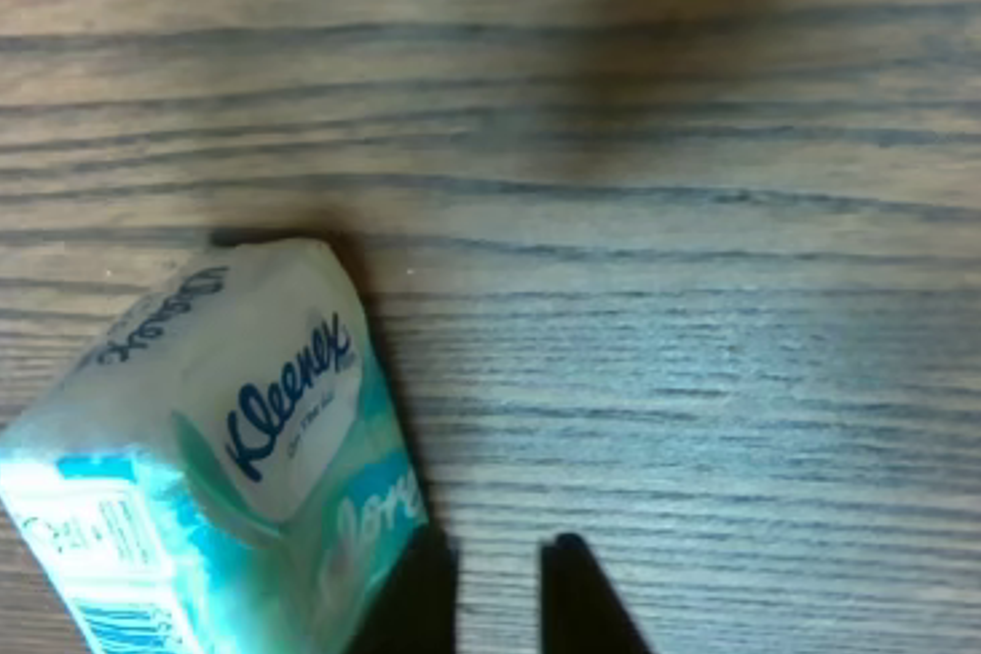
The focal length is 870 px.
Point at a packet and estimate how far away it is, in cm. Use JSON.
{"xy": [205, 478], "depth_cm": 9.8}
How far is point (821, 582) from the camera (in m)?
0.149
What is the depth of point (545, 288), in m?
0.131
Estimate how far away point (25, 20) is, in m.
0.124
